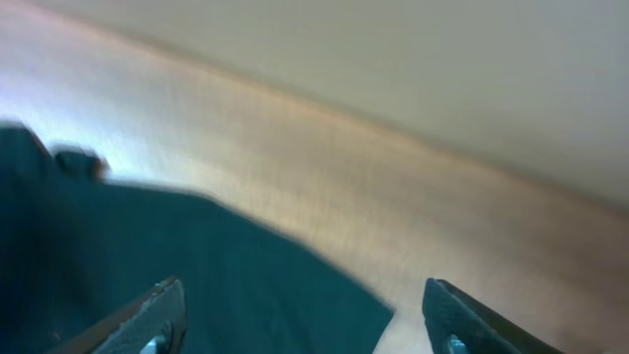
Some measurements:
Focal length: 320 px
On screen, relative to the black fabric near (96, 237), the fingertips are lower.
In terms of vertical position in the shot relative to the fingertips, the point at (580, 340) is further down.
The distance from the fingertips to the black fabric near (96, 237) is 31.4 cm.
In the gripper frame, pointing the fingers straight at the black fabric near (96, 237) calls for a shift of 21.9 cm to the left and 11.8 cm down.
